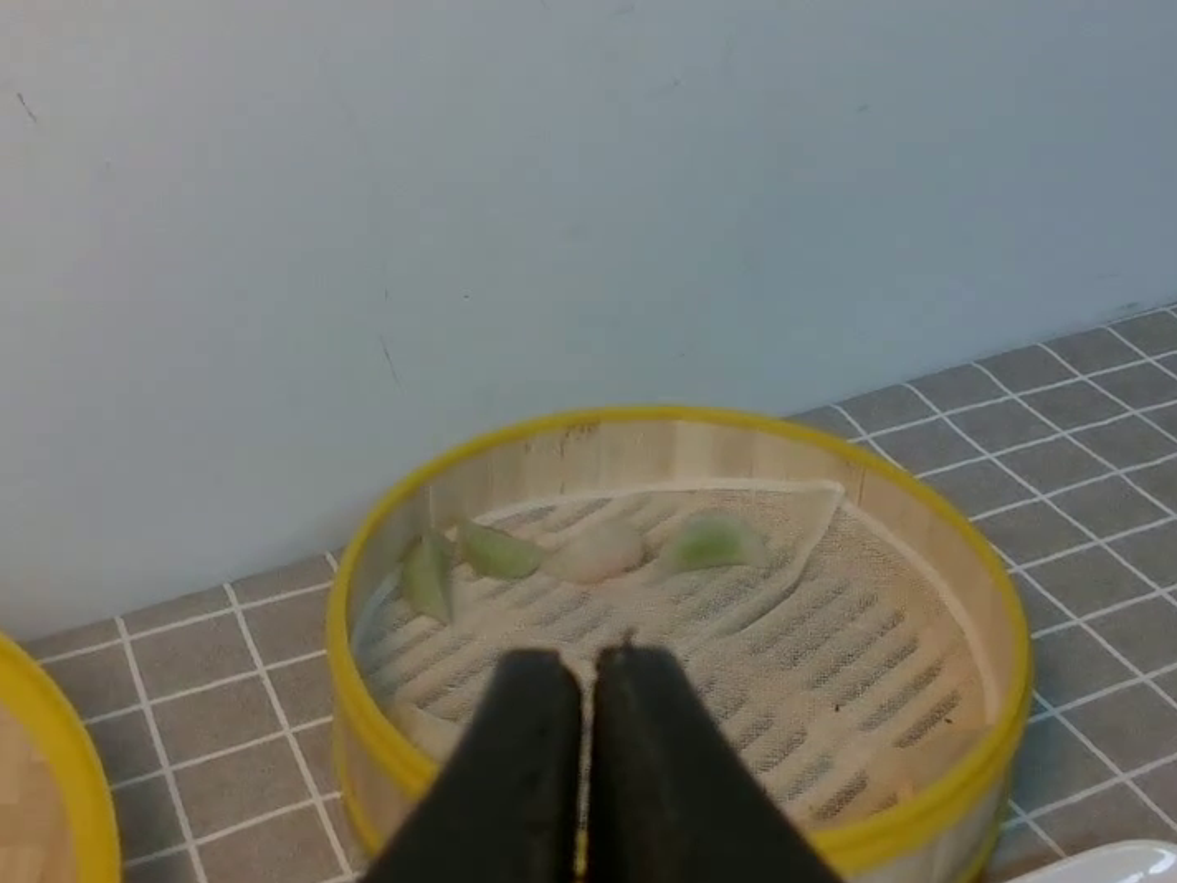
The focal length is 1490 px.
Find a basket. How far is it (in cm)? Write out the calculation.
Position in the image: (850, 642)
Edge pixels: (330, 601), (1026, 696)
Apparent size = √((1026 − 330)² + (696 − 601)²) = 702 px
True size ≈ 25.2 cm
Distance from the camera = focal length × true size ÷ apparent size = 1490 × 25.2 ÷ 702 = 53.5 cm
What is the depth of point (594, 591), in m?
0.62
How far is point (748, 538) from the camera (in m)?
0.65
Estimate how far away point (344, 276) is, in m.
0.63
